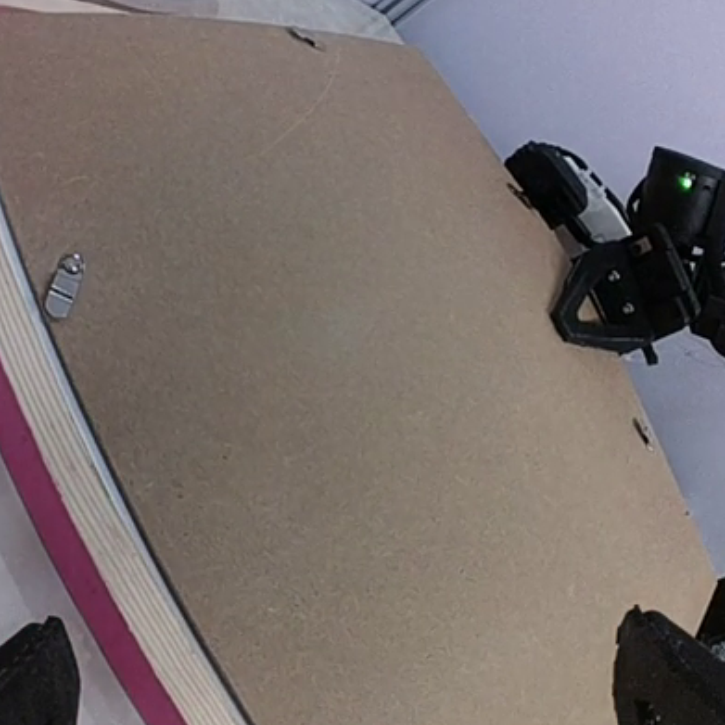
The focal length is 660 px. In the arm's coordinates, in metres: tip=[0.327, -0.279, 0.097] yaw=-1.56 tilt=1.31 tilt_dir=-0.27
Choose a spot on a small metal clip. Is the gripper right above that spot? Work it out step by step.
Small metal clip: at (69, 271)
Spot straight below the gripper: (86, 707)
Offset right in the picture: about -0.043 m
Offset up in the picture: about 0.108 m
Picture right, in the arm's axes = (cos(yaw), sin(yaw)) = (cos(-1.56), sin(-1.56)) = (0.011, -1.000)
Picture up, in the arm's axes = (-sin(yaw), cos(yaw)) = (1.000, 0.011)
Move = offset right * picture right + offset up * picture up = -0.043 * (0.011, -1.000) + 0.108 * (1.000, 0.011) = (0.108, 0.044) m
New position = tip + move = (0.327, -0.279) + (0.108, 0.044) = (0.435, -0.235) m
Length of the move = sqrt(0.108^2 + 0.044^2) = 0.117 m
Lined up (within 0.02 m)? 0.117 >= 0.02, so no
